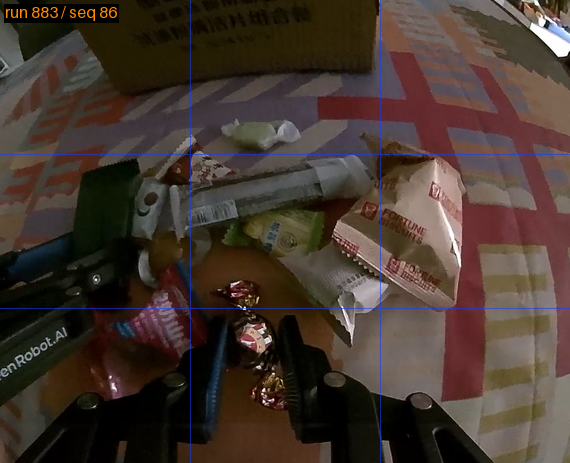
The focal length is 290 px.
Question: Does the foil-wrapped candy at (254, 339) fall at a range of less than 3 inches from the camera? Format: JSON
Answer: {"value": false}

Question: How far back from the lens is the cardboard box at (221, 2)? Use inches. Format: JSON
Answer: {"value_in": 5.8}

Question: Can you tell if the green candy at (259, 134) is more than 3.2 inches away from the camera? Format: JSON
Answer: {"value": true}

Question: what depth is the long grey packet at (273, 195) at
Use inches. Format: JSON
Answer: {"value_in": 5.4}

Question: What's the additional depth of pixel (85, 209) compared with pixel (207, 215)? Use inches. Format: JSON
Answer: {"value_in": 1.0}

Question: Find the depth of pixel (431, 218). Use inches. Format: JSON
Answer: {"value_in": 4.1}

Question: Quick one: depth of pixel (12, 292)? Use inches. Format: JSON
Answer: {"value_in": 2.8}

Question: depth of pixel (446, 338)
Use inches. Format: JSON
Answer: {"value_in": 4.7}

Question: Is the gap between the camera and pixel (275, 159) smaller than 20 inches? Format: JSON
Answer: {"value": true}

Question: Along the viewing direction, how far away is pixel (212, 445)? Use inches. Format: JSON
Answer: {"value_in": 4.3}

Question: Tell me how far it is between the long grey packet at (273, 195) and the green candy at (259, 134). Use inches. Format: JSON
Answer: {"value_in": 2.2}

